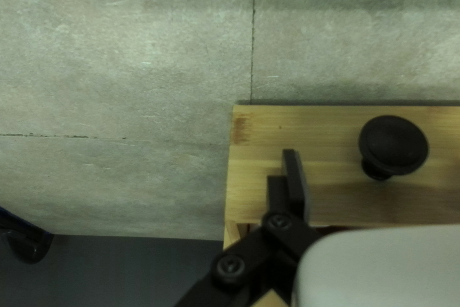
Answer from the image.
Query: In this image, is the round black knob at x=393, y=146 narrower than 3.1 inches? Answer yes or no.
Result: Yes.
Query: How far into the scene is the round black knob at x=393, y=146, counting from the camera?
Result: Maybe 16.0 centimetres.
